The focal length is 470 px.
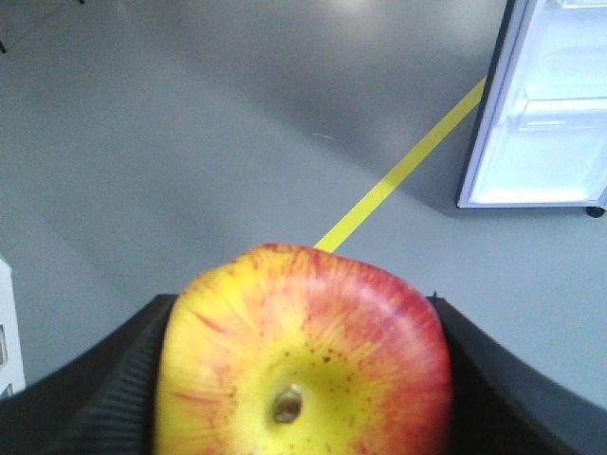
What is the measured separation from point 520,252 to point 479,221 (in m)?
0.136

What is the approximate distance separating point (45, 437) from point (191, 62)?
2046 mm

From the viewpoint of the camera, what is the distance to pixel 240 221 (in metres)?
1.416

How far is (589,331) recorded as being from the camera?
111.0 cm

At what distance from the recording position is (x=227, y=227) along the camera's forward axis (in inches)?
55.23

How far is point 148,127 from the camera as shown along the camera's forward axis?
172.5 cm

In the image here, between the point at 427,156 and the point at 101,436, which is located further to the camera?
the point at 427,156

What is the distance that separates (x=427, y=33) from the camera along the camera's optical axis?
191.7cm

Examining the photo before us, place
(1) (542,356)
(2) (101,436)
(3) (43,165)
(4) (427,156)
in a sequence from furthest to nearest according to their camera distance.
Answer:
(3) (43,165)
(4) (427,156)
(1) (542,356)
(2) (101,436)

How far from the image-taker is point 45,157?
5.491 feet

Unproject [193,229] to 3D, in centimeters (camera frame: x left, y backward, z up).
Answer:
(32.7, -141.2, -5.8)

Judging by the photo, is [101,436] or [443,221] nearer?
[101,436]

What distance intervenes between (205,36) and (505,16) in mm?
1488

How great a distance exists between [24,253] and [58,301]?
23.3 centimetres

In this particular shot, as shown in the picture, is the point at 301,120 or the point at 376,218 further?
the point at 301,120

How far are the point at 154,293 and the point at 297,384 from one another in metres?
1.282

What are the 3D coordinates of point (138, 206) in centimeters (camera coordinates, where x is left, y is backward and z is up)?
(51.8, -149.1, 1.4)

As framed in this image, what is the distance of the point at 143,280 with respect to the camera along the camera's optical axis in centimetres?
131.8

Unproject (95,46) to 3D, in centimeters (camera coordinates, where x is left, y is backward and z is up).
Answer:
(91.9, -210.0, 72.7)

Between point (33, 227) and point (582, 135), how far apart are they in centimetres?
154.2

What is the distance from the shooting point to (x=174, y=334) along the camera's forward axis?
9.4 centimetres

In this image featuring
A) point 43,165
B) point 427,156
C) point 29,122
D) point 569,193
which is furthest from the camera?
point 29,122

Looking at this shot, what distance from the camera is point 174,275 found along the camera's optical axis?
1318mm
